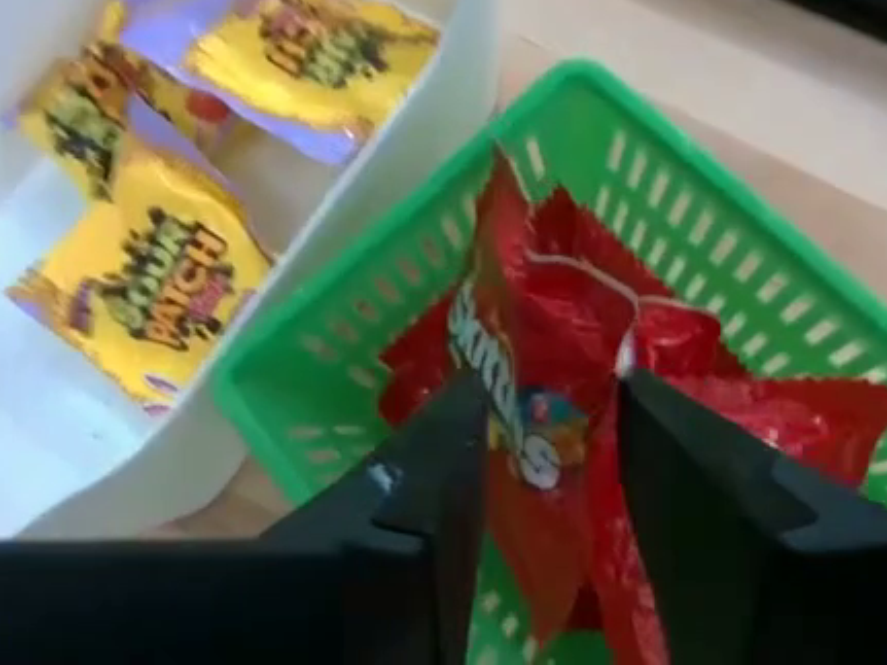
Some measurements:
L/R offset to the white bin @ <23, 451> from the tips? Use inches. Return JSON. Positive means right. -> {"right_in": -6.1}
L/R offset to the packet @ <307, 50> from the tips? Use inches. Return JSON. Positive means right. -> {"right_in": -2.7}
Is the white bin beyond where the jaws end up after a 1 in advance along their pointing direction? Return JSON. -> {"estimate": true}
